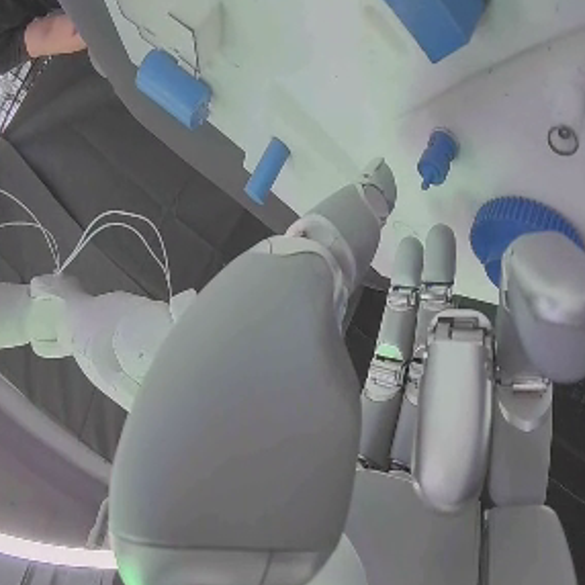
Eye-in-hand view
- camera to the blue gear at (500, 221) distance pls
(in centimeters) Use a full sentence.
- Relative to the camera, the blue gear at (500, 221) sits at a depth of 10.4 centimeters.
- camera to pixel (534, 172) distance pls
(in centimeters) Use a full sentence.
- Relative to the camera, pixel (534, 172) sits at a depth of 7.8 centimeters.
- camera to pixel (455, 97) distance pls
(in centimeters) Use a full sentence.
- Relative to the camera, pixel (455, 97) sits at a depth of 8.2 centimeters.
